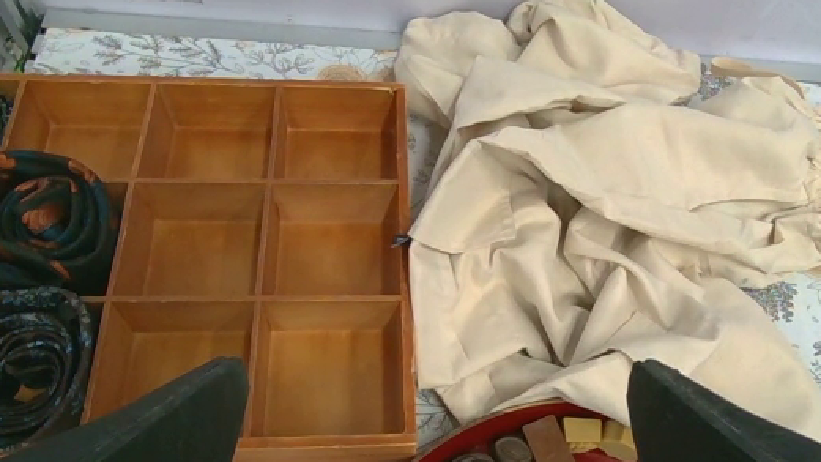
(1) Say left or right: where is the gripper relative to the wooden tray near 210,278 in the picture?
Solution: Right
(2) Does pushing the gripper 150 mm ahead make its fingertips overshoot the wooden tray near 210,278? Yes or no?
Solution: No
